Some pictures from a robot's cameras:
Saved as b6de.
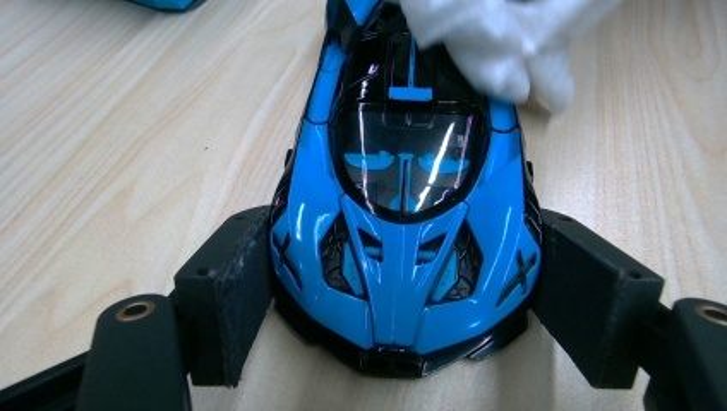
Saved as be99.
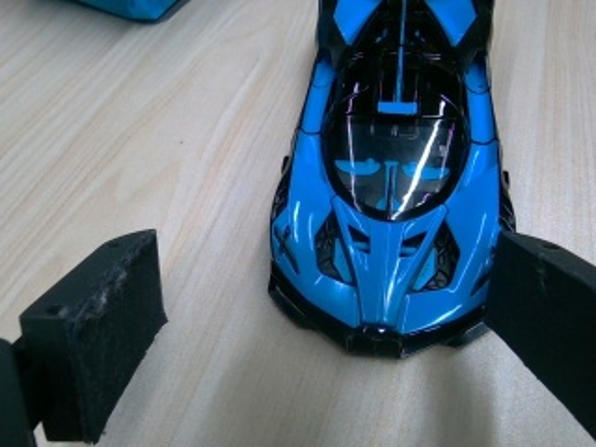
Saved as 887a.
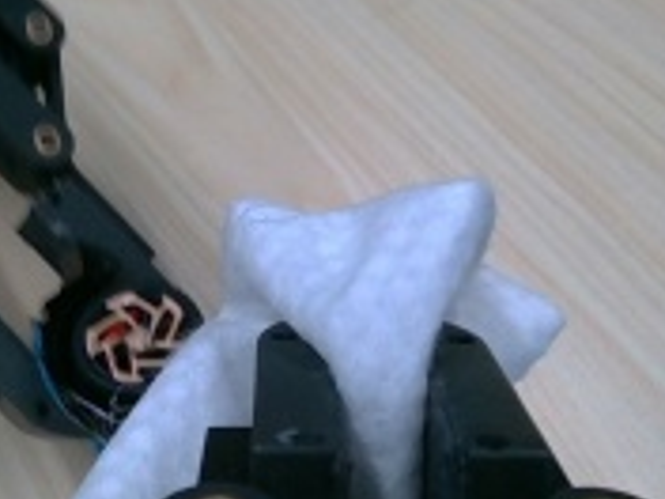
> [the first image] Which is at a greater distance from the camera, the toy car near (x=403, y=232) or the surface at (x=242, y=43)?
surface at (x=242, y=43)
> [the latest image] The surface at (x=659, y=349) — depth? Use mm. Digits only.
216
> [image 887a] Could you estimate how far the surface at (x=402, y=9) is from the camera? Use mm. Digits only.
301
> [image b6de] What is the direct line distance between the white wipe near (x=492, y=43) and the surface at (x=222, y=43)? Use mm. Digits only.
127
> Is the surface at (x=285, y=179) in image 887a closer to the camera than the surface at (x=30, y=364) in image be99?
No
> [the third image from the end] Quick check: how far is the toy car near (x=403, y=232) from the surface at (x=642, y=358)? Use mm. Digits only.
47
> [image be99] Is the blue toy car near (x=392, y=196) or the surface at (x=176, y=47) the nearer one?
blue toy car near (x=392, y=196)
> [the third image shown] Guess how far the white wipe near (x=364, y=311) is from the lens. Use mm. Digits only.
90
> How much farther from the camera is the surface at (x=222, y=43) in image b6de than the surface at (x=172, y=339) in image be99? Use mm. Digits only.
46
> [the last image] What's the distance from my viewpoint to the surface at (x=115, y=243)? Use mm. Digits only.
150
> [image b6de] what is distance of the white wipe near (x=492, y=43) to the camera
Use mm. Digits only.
98
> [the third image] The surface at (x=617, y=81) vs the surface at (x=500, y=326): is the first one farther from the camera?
Yes
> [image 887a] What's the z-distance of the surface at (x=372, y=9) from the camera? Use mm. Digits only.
300
